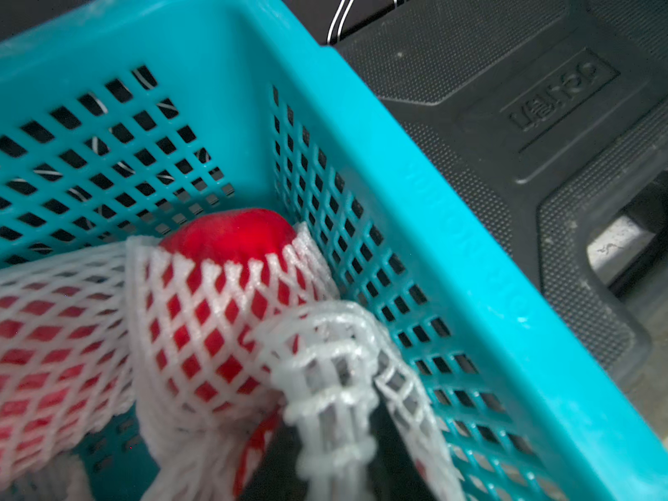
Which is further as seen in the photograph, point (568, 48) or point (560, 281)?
point (568, 48)

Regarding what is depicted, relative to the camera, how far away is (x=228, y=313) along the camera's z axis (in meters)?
0.112

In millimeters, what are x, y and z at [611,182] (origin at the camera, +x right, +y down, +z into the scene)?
(142, -33, 139)

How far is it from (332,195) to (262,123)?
0.198 ft

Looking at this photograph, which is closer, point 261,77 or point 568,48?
point 261,77

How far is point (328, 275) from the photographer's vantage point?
13.6cm

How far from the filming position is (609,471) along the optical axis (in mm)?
65

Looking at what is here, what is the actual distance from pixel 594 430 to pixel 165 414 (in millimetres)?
133

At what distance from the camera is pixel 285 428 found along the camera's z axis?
0.231 feet

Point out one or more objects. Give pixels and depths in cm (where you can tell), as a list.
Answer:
- foam net (205,312)
- red apple (227,236): 12.3 cm

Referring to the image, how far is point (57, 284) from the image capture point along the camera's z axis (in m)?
0.122

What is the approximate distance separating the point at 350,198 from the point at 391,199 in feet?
0.074

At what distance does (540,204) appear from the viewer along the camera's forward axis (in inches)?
5.55

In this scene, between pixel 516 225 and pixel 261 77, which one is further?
pixel 516 225

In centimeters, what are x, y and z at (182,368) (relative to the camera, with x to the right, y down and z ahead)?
(-5.6, 4.1, 10.7)

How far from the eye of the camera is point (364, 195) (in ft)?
0.301

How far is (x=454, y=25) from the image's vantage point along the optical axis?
0.569 ft

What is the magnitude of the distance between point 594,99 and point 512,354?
0.540ft
